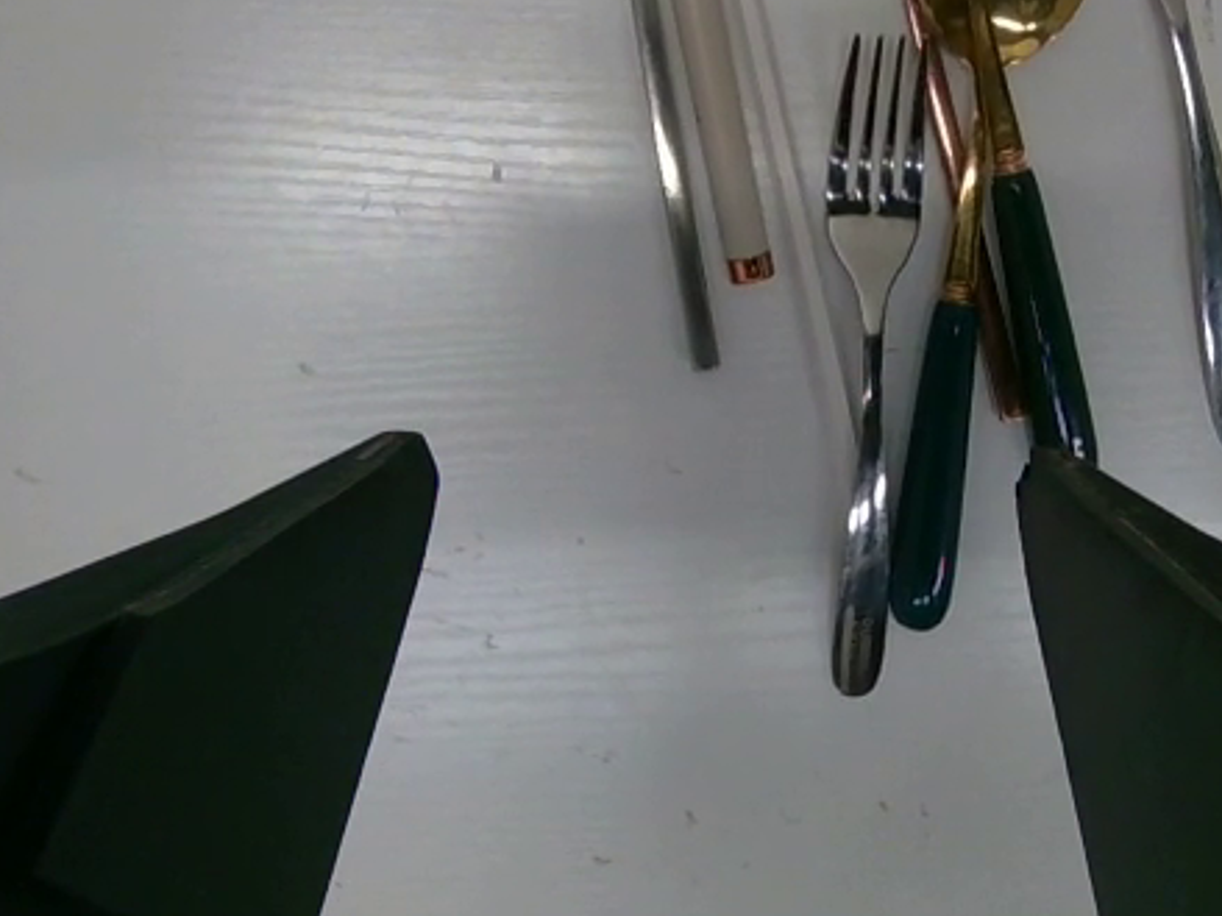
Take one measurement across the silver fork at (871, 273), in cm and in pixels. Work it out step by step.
Real size ≈ 16.3 cm
Endpoints: (855, 694), (880, 41)
Apparent size = sqrt((880 - 855)^2 + (694 - 41)^2) = 653 px
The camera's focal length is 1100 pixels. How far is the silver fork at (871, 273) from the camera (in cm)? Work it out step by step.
Depth = focal length * real size / apparent size = 1100 * 16.3 / 653 = 27.5 cm
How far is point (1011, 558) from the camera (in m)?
0.283
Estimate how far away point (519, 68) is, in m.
0.250
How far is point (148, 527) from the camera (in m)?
0.262
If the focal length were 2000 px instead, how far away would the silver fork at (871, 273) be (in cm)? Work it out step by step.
Depth = focal length * real size / apparent size = 2000 * 16.3 / 653 = 49.9 cm
